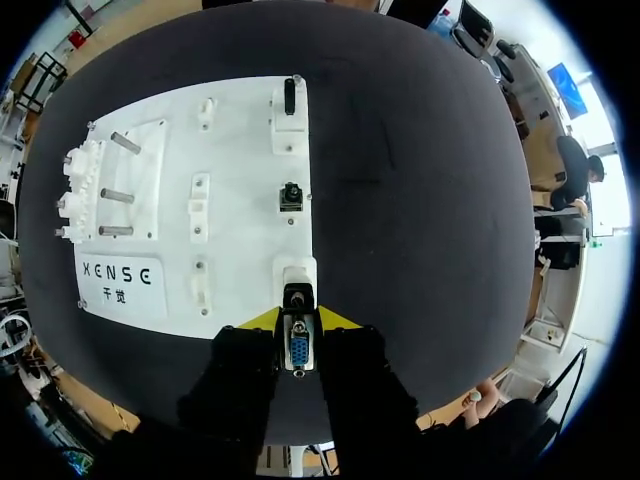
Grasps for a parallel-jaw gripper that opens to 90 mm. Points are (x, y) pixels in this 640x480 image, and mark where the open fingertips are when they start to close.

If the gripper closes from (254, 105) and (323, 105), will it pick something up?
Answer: Yes

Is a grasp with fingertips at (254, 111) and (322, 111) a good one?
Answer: Yes

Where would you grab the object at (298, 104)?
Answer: [[264, 108], [313, 110]]

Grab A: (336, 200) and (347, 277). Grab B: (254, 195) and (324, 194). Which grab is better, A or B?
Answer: B

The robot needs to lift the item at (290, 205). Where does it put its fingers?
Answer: [[265, 201], [313, 200]]

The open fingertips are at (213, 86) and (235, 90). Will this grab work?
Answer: No

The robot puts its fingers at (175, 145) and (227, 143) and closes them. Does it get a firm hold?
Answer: No

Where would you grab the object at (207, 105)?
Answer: [[193, 112], [223, 113]]

